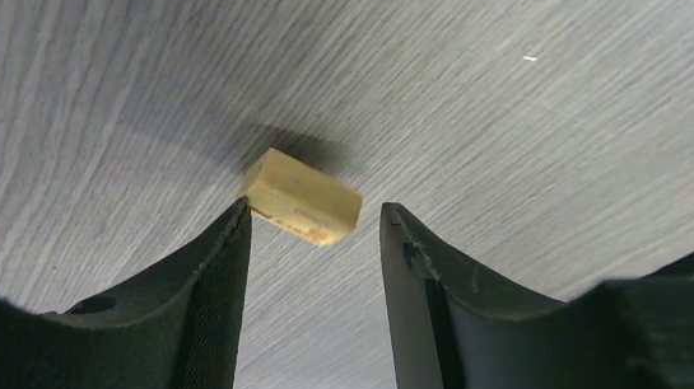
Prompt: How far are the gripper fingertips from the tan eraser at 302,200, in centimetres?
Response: 1.2 cm

